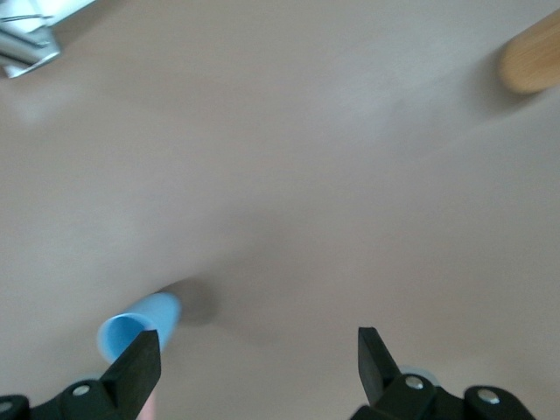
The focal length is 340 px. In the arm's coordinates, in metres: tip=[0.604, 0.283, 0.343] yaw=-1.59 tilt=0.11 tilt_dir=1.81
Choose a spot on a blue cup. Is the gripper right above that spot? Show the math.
Blue cup: at (156, 312)
Spot straight below the gripper: (297, 217)
Gap right in the image ~ -0.196 m
Gap up in the image ~ -0.126 m
Image right, in the arm's axes = (cos(yaw), sin(yaw)) = (cos(-1.59), sin(-1.59)) = (-0.019, -1.000)
Image up, in the arm's axes = (-sin(yaw), cos(yaw)) = (1.000, -0.019)
Move = gap right * image right + gap up * image up = -0.196 * (-0.019, -1.000) + (-0.126) * (1.000, -0.019) = (-0.122, 0.198) m
Goal = tip + move = (0.604, 0.283) + (-0.122, 0.198) = (0.482, 0.481) m
Distance to move = sqrt((-0.122)**2 + 0.198**2) = 0.233 m
Lined up (within 0.02 m)? 0.233 >= 0.02, so no
